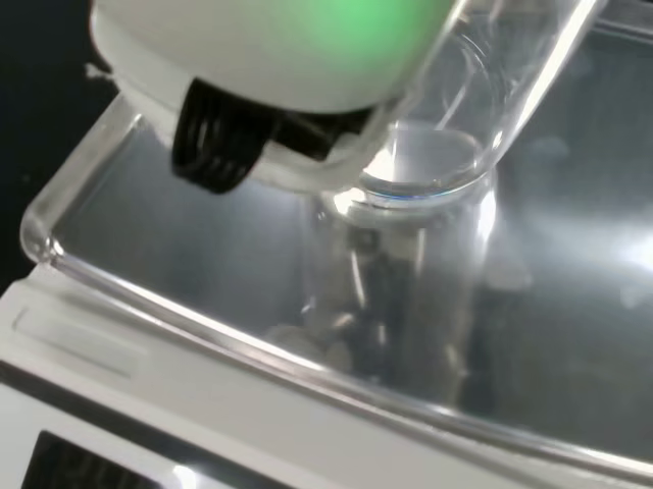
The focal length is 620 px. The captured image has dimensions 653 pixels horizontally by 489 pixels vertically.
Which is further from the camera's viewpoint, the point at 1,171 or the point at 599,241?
the point at 1,171

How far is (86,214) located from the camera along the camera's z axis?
0.17m

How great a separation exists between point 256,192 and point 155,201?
0.093ft

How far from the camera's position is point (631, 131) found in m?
0.19

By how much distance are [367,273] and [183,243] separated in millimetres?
51

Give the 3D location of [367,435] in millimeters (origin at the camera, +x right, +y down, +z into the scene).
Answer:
(10, 48, 157)

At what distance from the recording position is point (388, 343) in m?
0.15

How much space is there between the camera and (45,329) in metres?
0.17

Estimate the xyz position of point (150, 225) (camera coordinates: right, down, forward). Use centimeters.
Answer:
(-4.9, -0.5, 17.2)

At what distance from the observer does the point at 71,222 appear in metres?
0.17

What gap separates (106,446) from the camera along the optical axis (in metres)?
0.16

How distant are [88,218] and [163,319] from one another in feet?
0.12

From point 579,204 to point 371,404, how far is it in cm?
8.2

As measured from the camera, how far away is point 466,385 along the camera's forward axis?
0.485 ft

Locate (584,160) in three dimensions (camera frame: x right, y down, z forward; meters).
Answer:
(0.075, -0.025, 0.184)

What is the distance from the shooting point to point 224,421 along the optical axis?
0.526 feet

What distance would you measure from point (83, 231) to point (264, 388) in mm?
64

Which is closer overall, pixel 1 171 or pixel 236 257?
pixel 236 257

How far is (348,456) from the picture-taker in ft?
0.51

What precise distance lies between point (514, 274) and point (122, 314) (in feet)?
0.35
